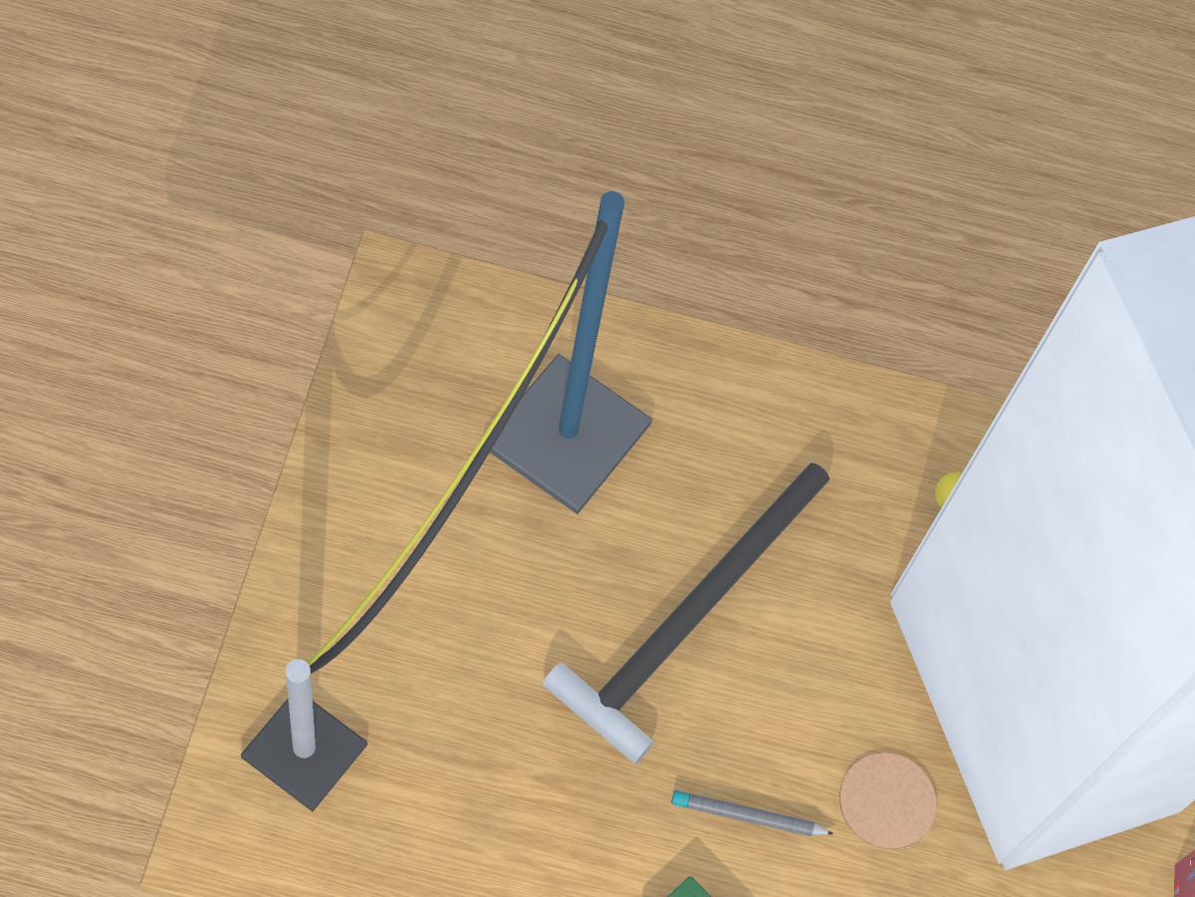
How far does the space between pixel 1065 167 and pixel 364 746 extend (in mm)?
1772

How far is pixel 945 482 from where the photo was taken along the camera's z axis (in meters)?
2.121

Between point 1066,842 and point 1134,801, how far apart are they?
0.327ft

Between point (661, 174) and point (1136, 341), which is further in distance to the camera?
point (661, 174)

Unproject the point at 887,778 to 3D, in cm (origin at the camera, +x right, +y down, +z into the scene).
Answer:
(26.2, 29.7, 202.6)

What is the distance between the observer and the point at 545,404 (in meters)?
2.138

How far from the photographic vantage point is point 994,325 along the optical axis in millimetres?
3228

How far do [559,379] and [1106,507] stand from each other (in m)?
0.690

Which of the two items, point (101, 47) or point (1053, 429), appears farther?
point (101, 47)

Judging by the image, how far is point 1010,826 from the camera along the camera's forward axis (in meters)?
1.954

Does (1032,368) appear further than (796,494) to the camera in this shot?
No

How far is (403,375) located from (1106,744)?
0.783 metres

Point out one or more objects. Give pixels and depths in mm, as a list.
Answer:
- coaster (887, 800): 2017 mm
- marker (747, 814): 1991 mm

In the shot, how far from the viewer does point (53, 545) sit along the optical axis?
2.955 meters

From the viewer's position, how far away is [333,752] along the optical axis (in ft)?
6.485

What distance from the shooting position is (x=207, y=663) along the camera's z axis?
2.908 meters

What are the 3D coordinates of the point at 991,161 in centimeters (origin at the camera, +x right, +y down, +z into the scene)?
(58.6, -42.6, 334.4)

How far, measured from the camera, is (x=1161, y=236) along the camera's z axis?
4.967 ft
